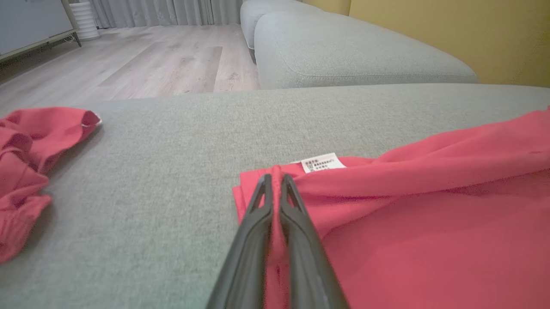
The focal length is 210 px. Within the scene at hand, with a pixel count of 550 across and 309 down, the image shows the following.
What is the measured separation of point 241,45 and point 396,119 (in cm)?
216.7

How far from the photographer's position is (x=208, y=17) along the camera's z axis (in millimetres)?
2892

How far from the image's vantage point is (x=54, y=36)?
1696 millimetres

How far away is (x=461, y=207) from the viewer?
13.2cm

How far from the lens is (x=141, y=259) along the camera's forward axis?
116 mm

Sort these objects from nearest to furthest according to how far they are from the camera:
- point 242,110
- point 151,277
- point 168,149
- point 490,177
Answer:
point 151,277 → point 490,177 → point 168,149 → point 242,110

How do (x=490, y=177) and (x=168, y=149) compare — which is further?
(x=168, y=149)

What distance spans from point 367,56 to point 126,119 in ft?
1.782

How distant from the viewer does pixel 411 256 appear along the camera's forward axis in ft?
0.367

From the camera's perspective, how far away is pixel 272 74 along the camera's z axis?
2.110 feet

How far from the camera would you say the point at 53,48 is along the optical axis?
6.494 feet

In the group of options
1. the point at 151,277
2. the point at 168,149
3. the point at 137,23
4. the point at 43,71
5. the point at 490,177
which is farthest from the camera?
the point at 137,23

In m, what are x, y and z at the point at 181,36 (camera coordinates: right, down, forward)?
(-1.047, -1.432, 2.313)

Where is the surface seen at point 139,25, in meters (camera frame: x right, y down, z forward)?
(-1.902, -1.943, 2.841)

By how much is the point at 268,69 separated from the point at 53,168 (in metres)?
0.648

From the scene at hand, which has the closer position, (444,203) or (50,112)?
(444,203)

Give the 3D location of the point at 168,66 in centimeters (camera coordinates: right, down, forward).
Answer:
(-79.0, -72.5, 153.3)

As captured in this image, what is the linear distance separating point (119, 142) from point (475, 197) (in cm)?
29.5

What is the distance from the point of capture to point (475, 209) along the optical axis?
5.16 inches

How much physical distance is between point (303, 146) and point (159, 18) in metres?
3.690

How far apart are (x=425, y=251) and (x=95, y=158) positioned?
0.845 ft

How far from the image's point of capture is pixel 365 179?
0.395ft

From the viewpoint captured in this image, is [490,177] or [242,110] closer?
[490,177]
